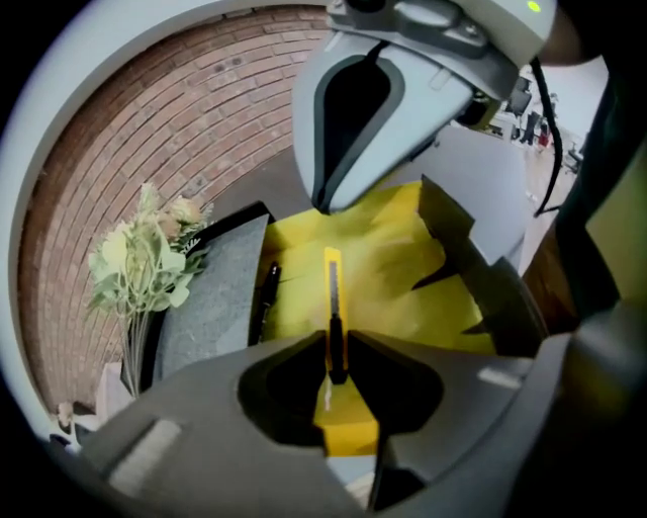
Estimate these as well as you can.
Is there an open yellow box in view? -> Yes
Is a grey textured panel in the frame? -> Yes
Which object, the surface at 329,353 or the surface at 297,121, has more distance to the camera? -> The surface at 329,353
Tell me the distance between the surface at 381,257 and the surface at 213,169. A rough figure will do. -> 28 inches
